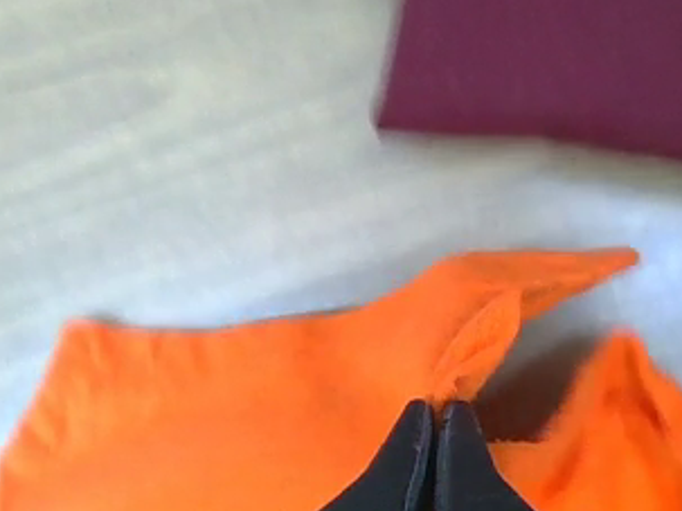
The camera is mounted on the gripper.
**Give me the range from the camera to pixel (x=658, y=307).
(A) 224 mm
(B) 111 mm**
A

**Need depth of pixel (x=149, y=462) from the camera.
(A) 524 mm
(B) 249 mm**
B

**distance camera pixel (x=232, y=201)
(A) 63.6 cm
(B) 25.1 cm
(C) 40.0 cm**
B

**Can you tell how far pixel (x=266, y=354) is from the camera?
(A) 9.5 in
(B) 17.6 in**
A

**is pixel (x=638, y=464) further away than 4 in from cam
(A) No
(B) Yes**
B

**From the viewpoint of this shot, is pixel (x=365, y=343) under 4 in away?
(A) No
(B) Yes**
A

